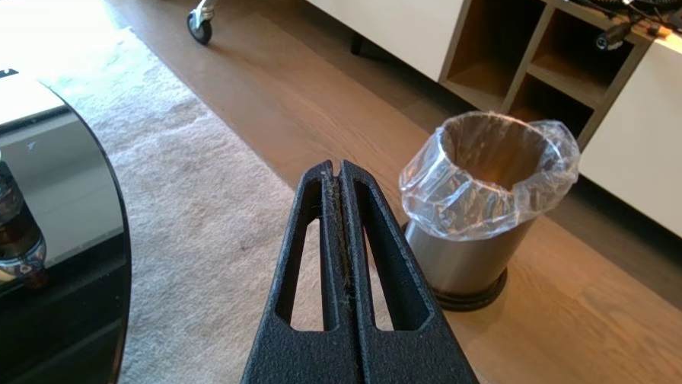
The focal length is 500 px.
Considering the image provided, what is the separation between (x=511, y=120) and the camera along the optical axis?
2.848 feet

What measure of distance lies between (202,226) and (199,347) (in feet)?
0.890

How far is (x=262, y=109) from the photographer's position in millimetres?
1312

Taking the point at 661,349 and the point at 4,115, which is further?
the point at 661,349

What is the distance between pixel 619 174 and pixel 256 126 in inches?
31.85

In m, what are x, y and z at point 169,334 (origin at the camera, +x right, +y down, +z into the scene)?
(-0.299, 0.248, 0.830)

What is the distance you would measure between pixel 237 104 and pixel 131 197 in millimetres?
411

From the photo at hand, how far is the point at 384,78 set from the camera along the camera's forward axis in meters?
1.492

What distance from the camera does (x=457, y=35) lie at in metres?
1.193

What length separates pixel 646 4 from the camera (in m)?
0.933

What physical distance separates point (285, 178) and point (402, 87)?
525mm

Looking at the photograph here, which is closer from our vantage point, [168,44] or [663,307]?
[663,307]

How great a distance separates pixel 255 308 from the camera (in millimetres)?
889

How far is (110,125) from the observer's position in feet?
3.899

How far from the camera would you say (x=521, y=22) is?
1308mm

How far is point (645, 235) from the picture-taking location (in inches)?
45.11

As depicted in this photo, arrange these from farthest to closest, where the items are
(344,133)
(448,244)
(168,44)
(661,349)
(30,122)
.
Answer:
(168,44), (344,133), (661,349), (448,244), (30,122)

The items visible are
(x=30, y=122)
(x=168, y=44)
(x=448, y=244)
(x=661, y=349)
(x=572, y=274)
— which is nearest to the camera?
(x=30, y=122)

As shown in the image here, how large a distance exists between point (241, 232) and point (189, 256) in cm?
11.8

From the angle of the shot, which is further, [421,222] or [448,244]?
[448,244]

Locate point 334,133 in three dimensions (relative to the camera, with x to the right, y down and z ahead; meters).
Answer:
(-0.021, -0.148, 1.279)

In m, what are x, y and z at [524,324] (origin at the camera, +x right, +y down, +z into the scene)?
(0.339, 0.247, 0.951)

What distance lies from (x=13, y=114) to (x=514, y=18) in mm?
1145
